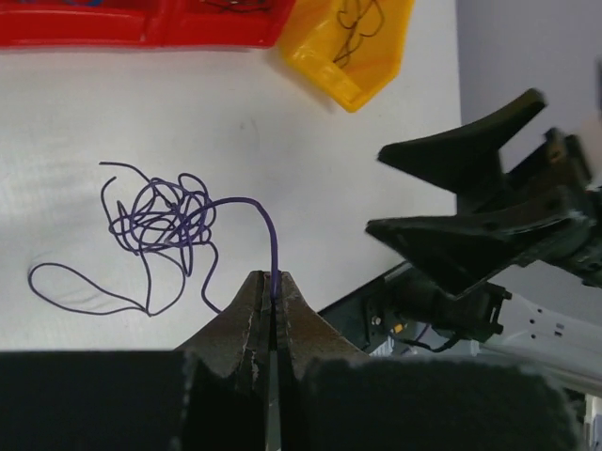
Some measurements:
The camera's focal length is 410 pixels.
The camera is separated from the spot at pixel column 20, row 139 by 11 in.
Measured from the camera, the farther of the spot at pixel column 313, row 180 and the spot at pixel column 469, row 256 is the spot at pixel column 313, row 180.
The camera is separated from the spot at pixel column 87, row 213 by 12 in.
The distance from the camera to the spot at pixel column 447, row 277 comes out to 11 in.
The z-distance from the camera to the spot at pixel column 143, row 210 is 13 in.
